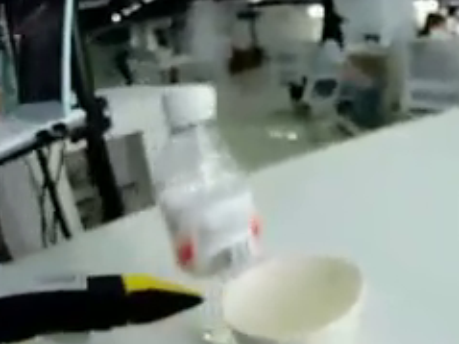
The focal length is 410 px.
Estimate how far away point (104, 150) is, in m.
0.655
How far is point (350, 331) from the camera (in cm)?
18.5
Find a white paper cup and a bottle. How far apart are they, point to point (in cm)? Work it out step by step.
White paper cup: pixel (292, 308), depth ≈ 20.5 cm
Bottle: pixel (206, 206), depth ≈ 23.5 cm
Gap in the image plane ≈ 7.2 cm
Depth gap = 23.5 - 20.5 = 3.0 cm
Straight-line distance = sqrt(gap in the image plane^2 + depth gap^2) = sqrt(7.2^2 + 3.0^2) = 7.8 cm
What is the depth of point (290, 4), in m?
5.292
